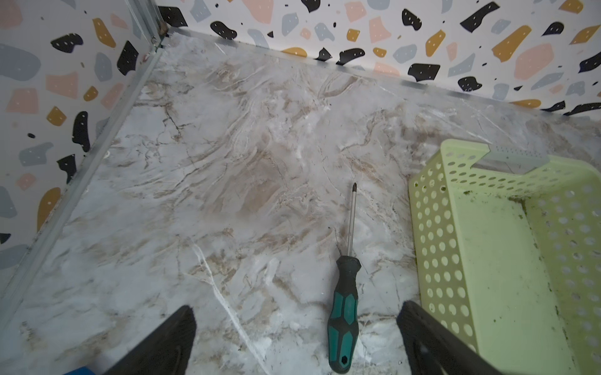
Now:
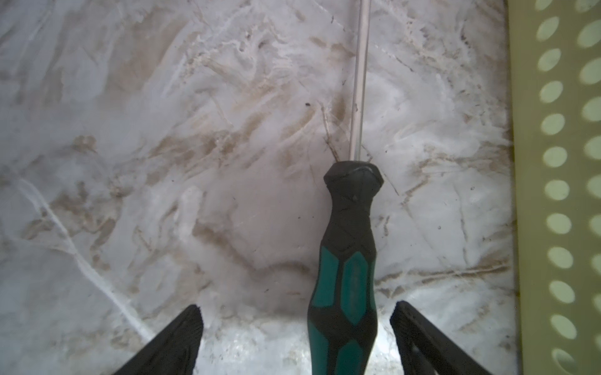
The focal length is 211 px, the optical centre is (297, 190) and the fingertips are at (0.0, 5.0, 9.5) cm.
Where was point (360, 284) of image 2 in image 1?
[352, 307]
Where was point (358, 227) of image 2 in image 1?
[351, 284]
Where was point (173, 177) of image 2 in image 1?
[266, 252]
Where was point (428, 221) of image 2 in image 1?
[381, 288]
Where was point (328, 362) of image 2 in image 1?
[338, 341]
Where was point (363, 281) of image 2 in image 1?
[353, 306]
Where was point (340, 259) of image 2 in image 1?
[343, 296]
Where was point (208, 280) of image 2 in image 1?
[277, 306]
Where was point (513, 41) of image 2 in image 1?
[412, 214]
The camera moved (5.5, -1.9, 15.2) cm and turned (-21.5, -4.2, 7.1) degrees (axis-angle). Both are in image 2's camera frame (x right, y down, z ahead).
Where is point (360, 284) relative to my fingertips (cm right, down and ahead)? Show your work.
In image 1: (352, 307)
Lens distortion: small, but non-square pixels can throw off triangulation
Depth by eye ≈ 9.1 cm
Right of the camera ≈ 2.7 cm
Down from the camera ≈ 3.8 cm
From the fingertips = (right, down, depth) - fingertips = (2.7, 3.8, 9.1) - (0.0, 5.0, 9.5) = (2.7, -1.2, -0.4) cm
Between the fingers? maybe
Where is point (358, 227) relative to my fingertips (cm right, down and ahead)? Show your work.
In image 1: (351, 284)
Lens distortion: small, but non-square pixels can throw off triangulation
Depth by eye ≈ 9.6 cm
Right of the camera = (x - centre x) × depth / focal length = (358 - 297) × 9.6 / 211 = 2.8 cm
Down from the camera = (y - centre y) × depth / focal length = (227 - 190) × 9.6 / 211 = 1.7 cm
From the fingertips = (right, down, depth) - fingertips = (2.8, 1.7, 9.6) - (0.0, 5.0, 9.5) = (2.8, -3.3, 0.1) cm
Between the fingers? no
